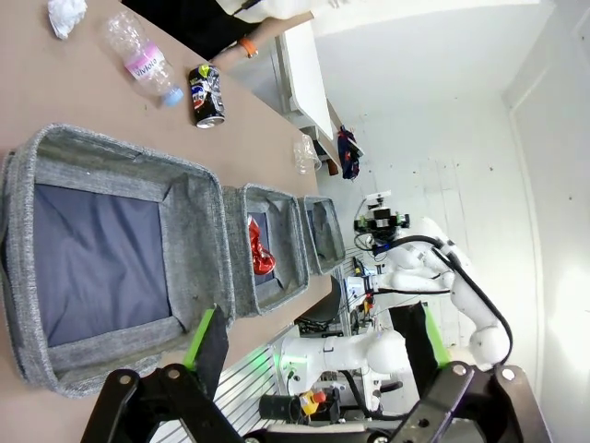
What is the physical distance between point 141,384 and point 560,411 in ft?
13.565

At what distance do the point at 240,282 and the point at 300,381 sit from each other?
66.6cm

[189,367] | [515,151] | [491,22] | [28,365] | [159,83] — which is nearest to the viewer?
[189,367]

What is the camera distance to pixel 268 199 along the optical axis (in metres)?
0.752

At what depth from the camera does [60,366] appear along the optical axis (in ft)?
0.802

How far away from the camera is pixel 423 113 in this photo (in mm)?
3582

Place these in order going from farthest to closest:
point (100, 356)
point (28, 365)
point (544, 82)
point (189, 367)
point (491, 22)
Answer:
point (544, 82)
point (491, 22)
point (100, 356)
point (28, 365)
point (189, 367)

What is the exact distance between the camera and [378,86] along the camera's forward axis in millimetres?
3015

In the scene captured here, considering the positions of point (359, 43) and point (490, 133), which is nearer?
point (359, 43)

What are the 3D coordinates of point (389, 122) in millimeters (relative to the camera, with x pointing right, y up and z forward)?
(1067, 1235, 3729)

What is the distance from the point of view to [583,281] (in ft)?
6.830

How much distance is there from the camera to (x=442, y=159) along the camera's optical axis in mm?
3531

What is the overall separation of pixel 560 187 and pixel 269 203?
2922mm

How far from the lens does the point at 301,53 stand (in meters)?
1.462

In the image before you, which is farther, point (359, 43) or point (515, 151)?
point (515, 151)

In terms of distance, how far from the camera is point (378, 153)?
3790 millimetres

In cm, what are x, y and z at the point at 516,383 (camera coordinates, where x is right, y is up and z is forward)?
(6.7, -4.8, 7.9)

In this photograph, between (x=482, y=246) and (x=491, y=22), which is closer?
(x=491, y=22)

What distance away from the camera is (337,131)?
288.9 cm

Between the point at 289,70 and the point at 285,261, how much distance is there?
2.915 ft

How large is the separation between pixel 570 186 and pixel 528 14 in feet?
4.816

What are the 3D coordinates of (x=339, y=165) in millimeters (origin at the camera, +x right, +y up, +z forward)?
(344, 520, 2802)

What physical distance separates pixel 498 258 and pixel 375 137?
2.018 m
